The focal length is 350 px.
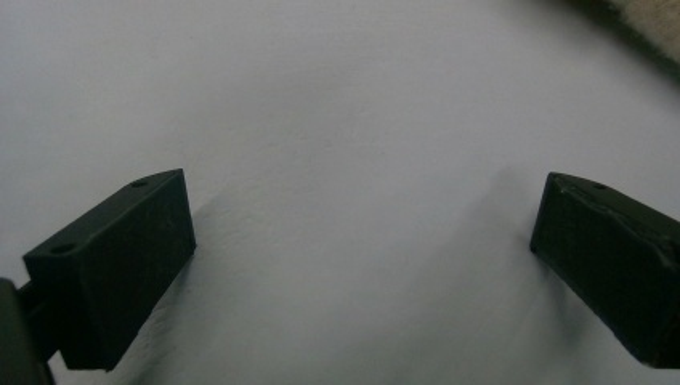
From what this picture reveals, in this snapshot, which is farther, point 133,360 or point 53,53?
point 53,53

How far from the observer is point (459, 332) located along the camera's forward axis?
8.9cm

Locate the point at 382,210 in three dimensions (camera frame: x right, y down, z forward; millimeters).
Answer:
(12, 5, 102)

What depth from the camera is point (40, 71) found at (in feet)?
0.39

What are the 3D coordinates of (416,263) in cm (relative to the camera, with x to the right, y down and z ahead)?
(2.1, 2.0, 9.6)

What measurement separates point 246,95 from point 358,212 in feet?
0.18

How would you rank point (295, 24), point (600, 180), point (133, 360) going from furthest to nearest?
point (295, 24)
point (600, 180)
point (133, 360)

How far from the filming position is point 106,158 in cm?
10.6

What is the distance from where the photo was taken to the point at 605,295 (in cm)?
6.5

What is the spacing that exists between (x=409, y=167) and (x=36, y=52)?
137mm

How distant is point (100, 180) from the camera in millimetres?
103

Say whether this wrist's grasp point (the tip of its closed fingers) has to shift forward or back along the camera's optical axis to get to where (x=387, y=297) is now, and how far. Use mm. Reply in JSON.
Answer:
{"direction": "back", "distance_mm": 20}

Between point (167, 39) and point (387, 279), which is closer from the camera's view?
point (387, 279)

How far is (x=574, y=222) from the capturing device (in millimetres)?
71

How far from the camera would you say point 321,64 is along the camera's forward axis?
123 millimetres

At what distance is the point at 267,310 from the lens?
9.0cm

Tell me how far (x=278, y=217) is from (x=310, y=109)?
0.127ft

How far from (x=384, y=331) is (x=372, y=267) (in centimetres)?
1.7

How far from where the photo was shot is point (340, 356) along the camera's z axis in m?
0.09

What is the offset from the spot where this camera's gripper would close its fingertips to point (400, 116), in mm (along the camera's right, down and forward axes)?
(10, -27, 4)

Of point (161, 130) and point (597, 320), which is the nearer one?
point (597, 320)

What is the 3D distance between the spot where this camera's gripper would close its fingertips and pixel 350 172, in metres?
0.01

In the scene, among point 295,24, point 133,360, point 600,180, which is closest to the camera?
point 133,360

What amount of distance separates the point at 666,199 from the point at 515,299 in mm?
61

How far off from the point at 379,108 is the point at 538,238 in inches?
2.44

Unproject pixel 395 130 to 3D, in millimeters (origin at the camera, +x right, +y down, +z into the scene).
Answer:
(18, -20, 113)

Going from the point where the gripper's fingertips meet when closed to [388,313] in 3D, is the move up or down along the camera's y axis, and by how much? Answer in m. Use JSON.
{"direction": "down", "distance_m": 0.029}
